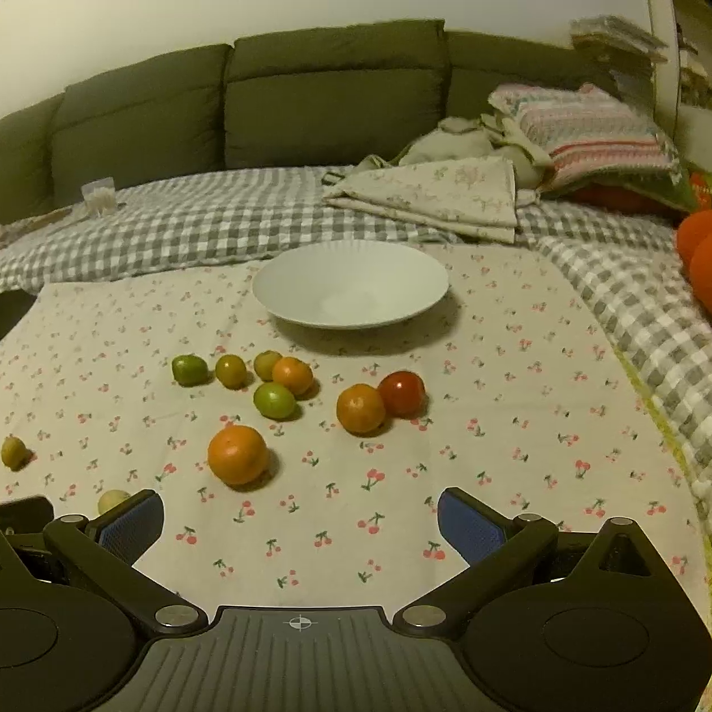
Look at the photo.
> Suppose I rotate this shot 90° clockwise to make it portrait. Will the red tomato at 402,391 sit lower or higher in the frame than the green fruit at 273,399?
lower
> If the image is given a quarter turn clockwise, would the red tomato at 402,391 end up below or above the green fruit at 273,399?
below
